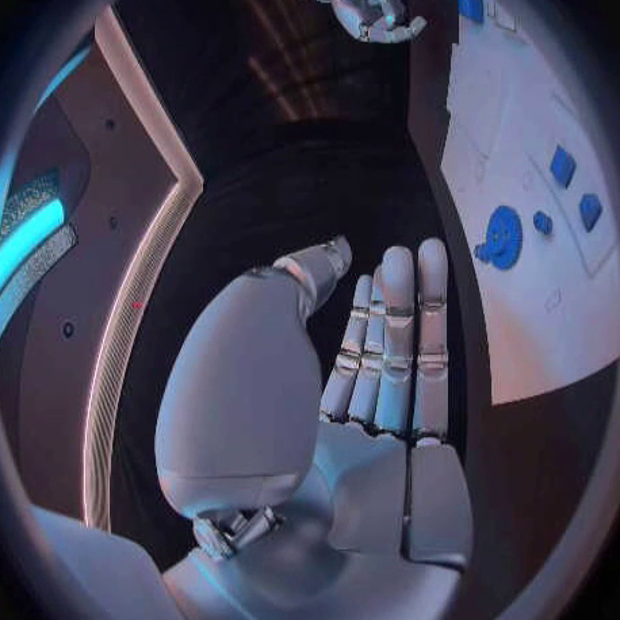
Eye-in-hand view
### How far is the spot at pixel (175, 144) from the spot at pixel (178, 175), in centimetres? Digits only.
33.9

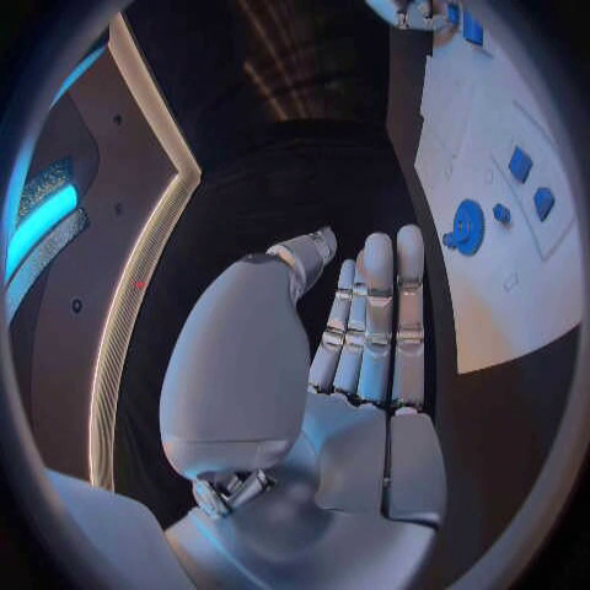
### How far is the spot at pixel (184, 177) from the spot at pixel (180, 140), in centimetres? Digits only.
44.6

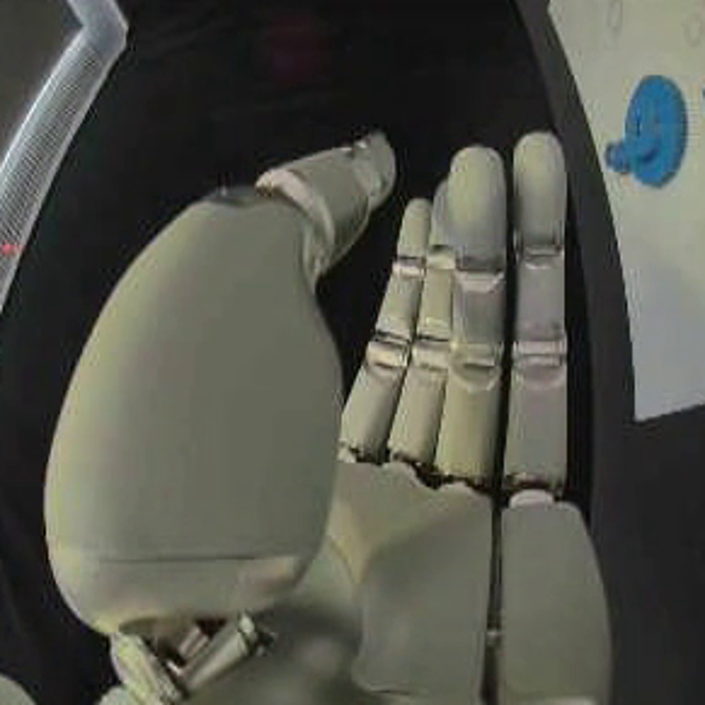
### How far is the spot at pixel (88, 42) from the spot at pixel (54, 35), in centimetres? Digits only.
18.5

